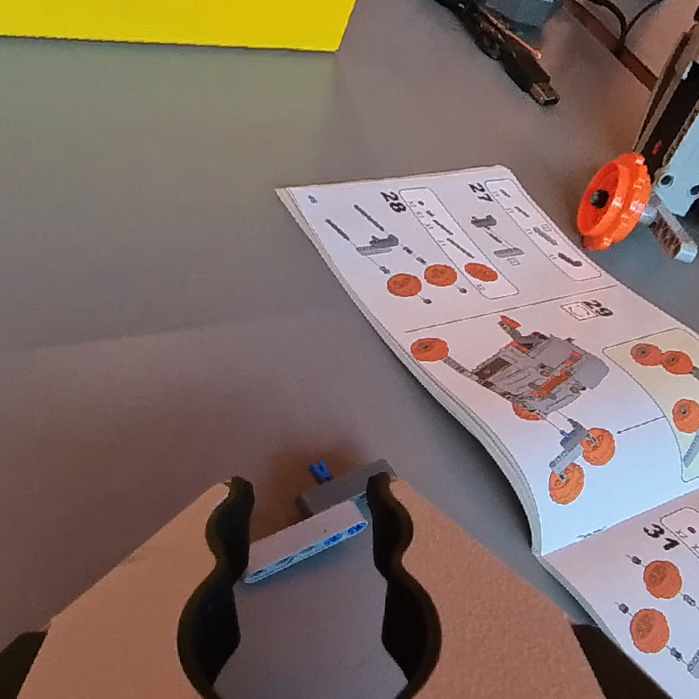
(1) Could you estimate how far pixel (579,65) is from the camera? Answer in a sentence.
Solution: The camera is 20 inches from pixel (579,65).
(2) Guess how far pixel (93,574) is from the lens. Tell me briefly.
Solution: 7 inches, roughly.
(3) How far is pixel (116,152) from pixel (634,190)? Tell me briefly.
Solution: approx 8 inches
(4) please estimate depth for pixel (634,190)
Answer in a sentence.
Solution: It's roughly 13 inches from the lens.
